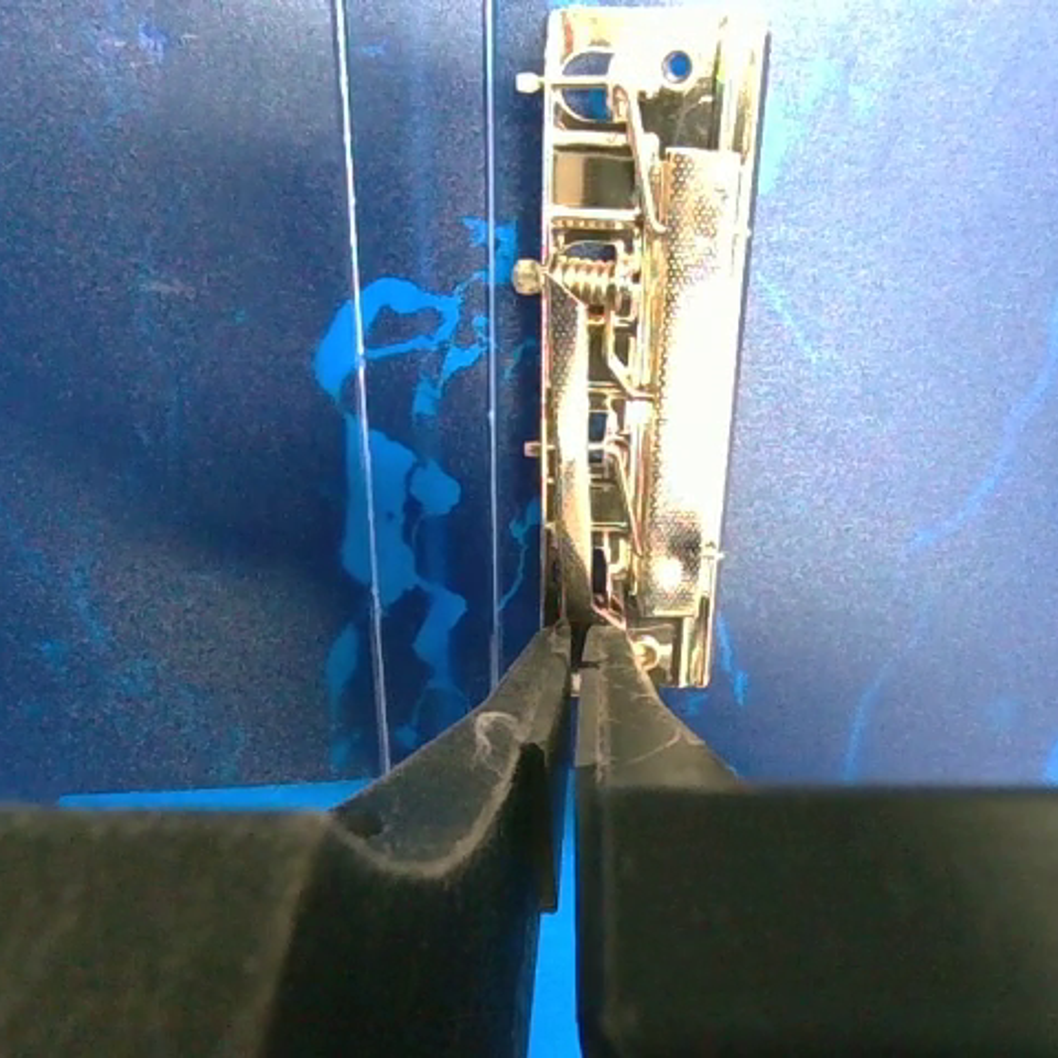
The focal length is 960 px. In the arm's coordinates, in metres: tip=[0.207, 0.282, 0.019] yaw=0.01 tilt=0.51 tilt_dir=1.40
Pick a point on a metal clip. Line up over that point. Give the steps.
Metal clip: pixel (653, 82)
Going straight down, the gripper lands at: (572, 631)
Gap right in the picture ≈ 0.012 m
Gap up in the picture ≈ 0.081 m
Picture right, in the arm's axes = (cos(yaw), sin(yaw)) = (cos(0.01), sin(0.01)) = (1.000, 0.010)
Picture up, in the arm's axes = (-sin(yaw), cos(yaw)) = (-0.010, 1.000)
Move = gap right × picture right + gap up × picture up = 0.012 × (1.000, 0.010) + 0.081 × (-0.010, 1.000) = (0.011, 0.081) m
Goal = tip + move = (0.207, 0.282) + (0.011, 0.081) = (0.218, 0.363) m
Length of the move = √(0.011² + 0.081²) = 0.082 m
Lined up before moving (within 0.02 m)? 0.082 ≥ 0.02, so no
